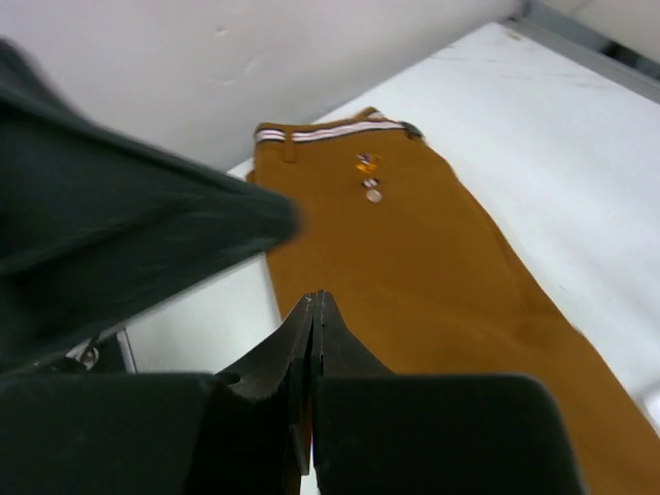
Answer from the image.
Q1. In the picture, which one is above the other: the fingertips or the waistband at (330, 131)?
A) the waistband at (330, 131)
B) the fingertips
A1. A)

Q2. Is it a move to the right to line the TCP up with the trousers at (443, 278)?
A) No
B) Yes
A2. B)

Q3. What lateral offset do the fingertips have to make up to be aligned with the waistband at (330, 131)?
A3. 0.2 in to the right.

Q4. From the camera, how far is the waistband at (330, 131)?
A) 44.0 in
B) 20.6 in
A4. B)

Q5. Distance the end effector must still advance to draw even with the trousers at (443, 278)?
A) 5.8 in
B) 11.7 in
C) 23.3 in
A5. A)

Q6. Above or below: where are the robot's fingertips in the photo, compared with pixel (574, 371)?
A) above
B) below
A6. A)

